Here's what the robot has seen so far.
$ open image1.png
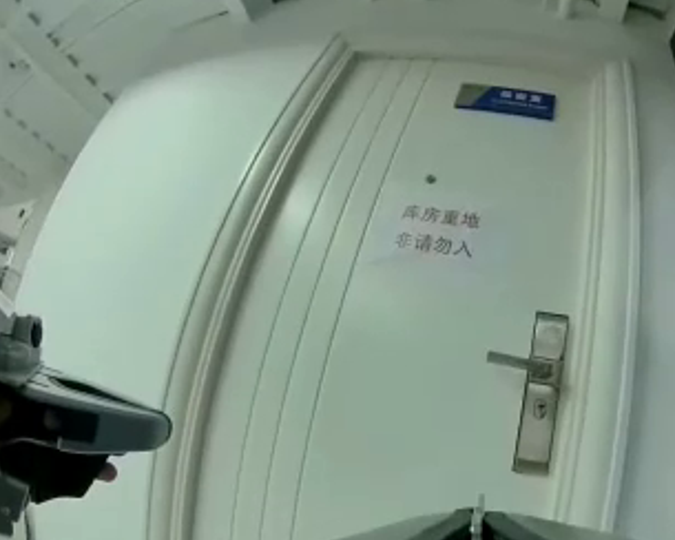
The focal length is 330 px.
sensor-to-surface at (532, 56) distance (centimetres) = 99.4
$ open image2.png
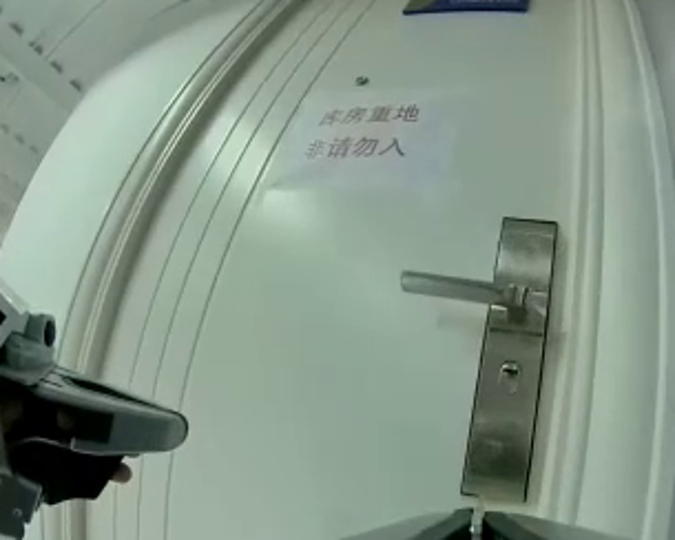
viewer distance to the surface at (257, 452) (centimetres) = 41.9
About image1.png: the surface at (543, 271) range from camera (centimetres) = 65.6
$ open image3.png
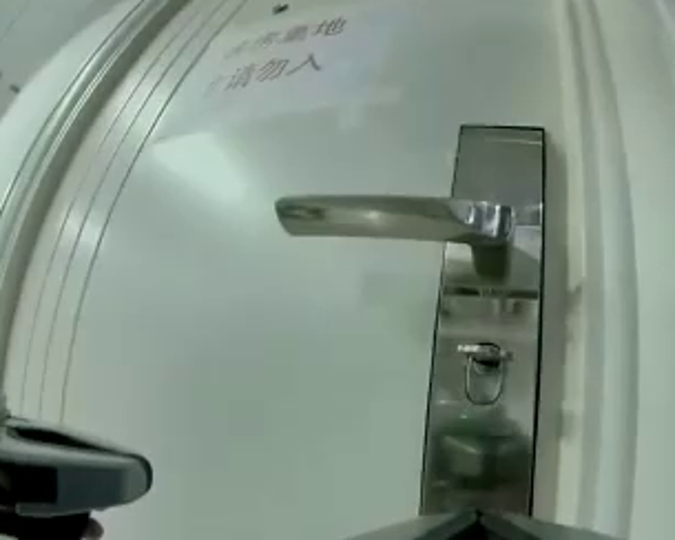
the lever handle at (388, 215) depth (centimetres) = 18.5
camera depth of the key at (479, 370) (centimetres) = 18.4
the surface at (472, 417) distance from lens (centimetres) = 17.4
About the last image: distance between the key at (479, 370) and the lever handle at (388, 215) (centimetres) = 10.6
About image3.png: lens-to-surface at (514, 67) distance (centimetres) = 29.5
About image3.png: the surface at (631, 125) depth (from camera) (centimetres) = 17.9
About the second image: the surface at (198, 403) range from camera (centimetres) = 50.2
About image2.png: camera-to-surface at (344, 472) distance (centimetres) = 35.4
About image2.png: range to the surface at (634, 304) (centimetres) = 24.7
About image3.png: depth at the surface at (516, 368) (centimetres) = 17.5
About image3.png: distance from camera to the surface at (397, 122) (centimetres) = 31.1
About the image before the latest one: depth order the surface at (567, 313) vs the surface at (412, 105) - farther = surface at (412, 105)
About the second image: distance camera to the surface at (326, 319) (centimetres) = 45.7
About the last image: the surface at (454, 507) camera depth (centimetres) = 15.7
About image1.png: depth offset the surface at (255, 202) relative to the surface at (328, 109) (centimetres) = -15.8
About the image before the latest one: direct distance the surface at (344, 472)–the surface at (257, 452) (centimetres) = 12.9
